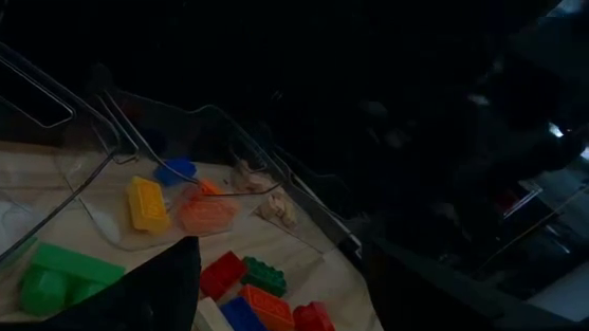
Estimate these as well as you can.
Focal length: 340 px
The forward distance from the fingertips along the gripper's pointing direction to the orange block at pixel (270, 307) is 22.4 cm.
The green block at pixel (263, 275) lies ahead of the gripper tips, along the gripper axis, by 27.2 cm.
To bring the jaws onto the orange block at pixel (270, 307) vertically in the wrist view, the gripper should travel 19.8 cm down.
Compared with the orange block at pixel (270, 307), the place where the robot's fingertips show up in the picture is higher.
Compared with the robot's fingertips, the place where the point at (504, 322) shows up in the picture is lower.
